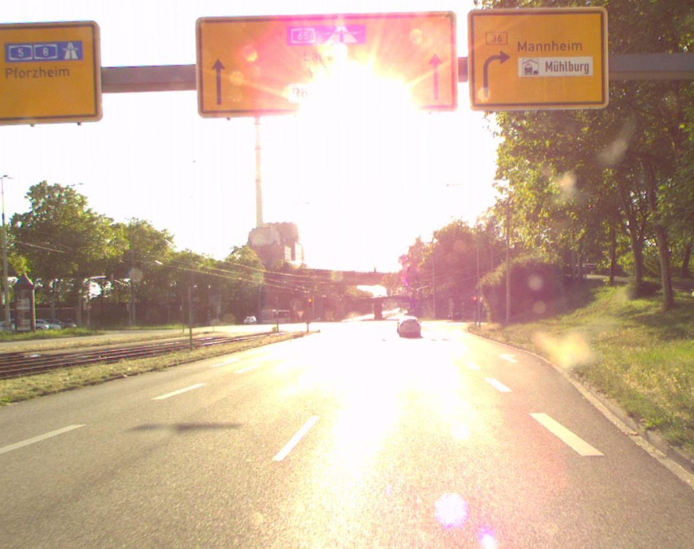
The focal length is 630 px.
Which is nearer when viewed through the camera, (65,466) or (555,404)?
(65,466)

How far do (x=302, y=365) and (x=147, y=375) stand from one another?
467 cm

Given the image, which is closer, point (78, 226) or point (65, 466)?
point (65, 466)

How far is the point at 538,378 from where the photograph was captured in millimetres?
14775

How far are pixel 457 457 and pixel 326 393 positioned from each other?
6258mm

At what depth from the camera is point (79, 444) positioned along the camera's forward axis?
8246mm

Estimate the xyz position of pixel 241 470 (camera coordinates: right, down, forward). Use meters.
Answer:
(-1.04, 1.98, 6.49)

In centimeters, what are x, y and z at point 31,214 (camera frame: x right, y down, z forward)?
(-3641, -665, 7954)

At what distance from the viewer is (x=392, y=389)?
1319cm

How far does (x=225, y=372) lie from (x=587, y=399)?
11.3 metres

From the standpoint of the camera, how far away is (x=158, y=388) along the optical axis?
15.5m

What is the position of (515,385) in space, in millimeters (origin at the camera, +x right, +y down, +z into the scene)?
(3753, 2401, 13452)

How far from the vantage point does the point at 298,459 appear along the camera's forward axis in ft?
22.3

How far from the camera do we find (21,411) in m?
12.4

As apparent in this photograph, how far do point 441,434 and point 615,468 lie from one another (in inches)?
96.6

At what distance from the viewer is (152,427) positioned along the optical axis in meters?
9.27

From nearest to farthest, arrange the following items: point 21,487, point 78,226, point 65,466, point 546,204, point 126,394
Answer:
point 21,487, point 65,466, point 126,394, point 546,204, point 78,226

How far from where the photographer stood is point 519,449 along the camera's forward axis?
22.4 feet

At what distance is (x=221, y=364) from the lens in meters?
22.8

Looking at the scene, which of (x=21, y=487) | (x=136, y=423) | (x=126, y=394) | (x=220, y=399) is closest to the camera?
(x=21, y=487)

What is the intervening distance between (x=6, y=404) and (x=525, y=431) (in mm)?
11026

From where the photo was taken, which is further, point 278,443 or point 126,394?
point 126,394

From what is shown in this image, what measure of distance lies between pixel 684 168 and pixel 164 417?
11.8 m
